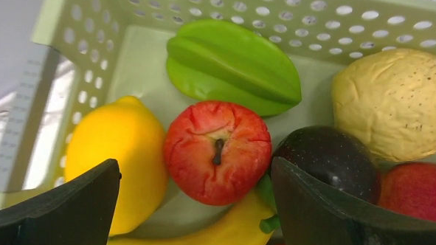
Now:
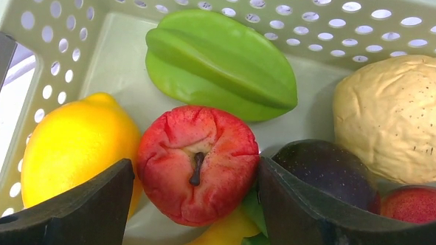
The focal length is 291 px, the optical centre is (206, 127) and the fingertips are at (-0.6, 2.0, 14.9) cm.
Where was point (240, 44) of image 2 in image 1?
[249, 48]
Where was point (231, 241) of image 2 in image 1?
[249, 220]
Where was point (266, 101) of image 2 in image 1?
[274, 97]
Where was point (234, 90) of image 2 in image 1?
[246, 88]
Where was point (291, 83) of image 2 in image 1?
[295, 80]
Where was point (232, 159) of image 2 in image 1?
[249, 144]
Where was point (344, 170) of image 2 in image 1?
[347, 154]
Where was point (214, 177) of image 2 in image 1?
[233, 159]
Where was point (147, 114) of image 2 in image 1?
[168, 113]
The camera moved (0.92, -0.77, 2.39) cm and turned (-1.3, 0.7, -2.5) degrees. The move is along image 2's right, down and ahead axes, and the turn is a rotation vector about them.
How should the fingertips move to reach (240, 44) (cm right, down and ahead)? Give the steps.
Same point in image 1: (249, 48)
Lens distortion: small
Corrected for the turn = (249, 48) rotated by (1.3, -0.7, 2.5) degrees = (249, 43)
Shift in x = 249 - 240 = 9 px, too small to triangulate
Estimated depth ≈ 17.0 cm
Right of the camera = (x - centre x) * depth / focal length = (240 - 206) * 17.0 / 291 = 2.0 cm
Down from the camera = (y - centre y) * depth / focal length = (44 - 127) * 17.0 / 291 = -4.8 cm
From the fingertips = (right, down, depth) - fingertips = (2.0, -4.8, 17.0) - (-0.6, 2.0, 14.9) = (2.6, -6.8, 2.1) cm
If I closed now, would that point be between the fingertips? no
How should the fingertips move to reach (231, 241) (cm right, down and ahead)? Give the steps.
Same point in image 1: (249, 220)
Lens distortion: small
Corrected for the turn = (249, 220) rotated by (1.3, -0.7, 2.5) degrees = (241, 214)
Shift in y = 214 - 241 = -27 px
Pixels from centre = 214 - 127 = 87 px
Depth = (focal length * move down - pixels from centre * move ahead) / shift = (291 * (-0.77) - 87 * 2.39) / (-27) = (-224.07 - 207.93) / (-27) = -432 / (-27) = 16.0 cm
Right of the camera = (x - centre x) * depth / focal length = (231 - 206) * 16.0 / 291 = 1.4 cm
Down from the camera = (y - centre y) * depth / focal length = (241 - 127) * 16.0 / 291 = 6.3 cm
From the fingertips = (right, down, depth) - fingertips = (1.4, 6.3, 16.0) - (-0.6, 2.0, 14.9) = (2.0, 4.3, 1.1) cm
If I closed now, would that point be between the fingertips? no
